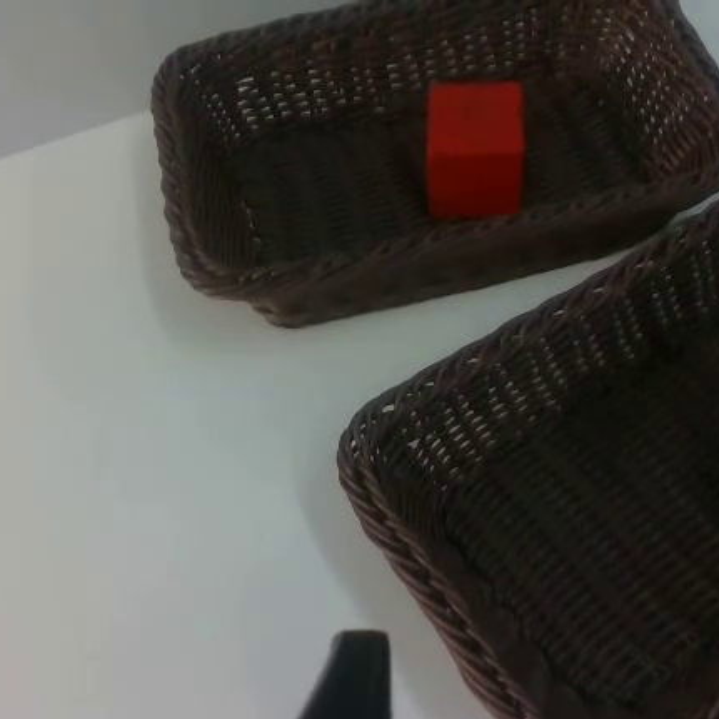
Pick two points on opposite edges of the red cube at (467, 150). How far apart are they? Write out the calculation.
Actual span ≈ 4.9 cm
Edges: (427, 150), (524, 150)
Span in pixels = 524 - 427 = 97 px
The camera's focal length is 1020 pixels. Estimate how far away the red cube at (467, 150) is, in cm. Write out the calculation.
Distance from the camera = focal length · actual span / span in pixels = 1020 · 4.9 / 97 = 51.5 cm
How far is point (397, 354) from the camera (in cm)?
54.5
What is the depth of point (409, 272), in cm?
52.1
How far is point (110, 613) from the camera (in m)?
0.484
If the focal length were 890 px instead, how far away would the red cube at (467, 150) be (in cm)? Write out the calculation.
Distance from the camera = focal length · actual span / span in pixels = 890 · 4.9 / 97 = 45.0 cm
